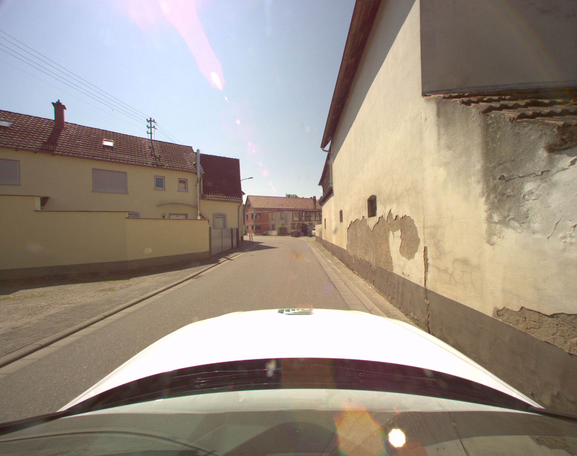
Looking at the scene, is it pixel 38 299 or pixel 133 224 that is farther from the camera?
pixel 133 224

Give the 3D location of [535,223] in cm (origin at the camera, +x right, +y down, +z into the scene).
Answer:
(176, -2, 157)

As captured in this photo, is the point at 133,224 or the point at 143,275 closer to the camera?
the point at 143,275

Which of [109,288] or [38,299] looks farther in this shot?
[109,288]

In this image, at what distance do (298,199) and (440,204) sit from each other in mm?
62685

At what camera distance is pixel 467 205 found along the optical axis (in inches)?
85.0

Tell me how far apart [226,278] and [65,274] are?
20.5ft

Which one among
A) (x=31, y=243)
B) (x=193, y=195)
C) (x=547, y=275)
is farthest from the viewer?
(x=193, y=195)

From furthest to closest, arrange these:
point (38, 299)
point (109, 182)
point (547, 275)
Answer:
point (109, 182) → point (38, 299) → point (547, 275)

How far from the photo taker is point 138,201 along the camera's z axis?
47.0 feet

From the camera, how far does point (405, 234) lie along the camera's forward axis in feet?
11.0

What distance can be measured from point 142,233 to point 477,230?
10710mm

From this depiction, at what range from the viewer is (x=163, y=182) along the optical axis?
18380 millimetres

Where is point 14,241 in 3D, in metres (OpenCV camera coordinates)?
(-9.46, 0.51, 7.34)

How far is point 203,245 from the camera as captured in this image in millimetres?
11485

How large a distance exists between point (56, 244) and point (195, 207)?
29.0 ft

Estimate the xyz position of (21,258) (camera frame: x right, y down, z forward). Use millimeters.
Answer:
(-9322, 1081, 7418)

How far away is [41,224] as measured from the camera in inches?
299

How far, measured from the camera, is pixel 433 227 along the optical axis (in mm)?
2664

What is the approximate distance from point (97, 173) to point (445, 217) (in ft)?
57.9

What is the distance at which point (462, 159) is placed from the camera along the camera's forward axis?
2.18m

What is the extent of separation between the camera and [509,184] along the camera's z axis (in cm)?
174

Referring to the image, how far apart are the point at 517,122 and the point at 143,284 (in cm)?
818
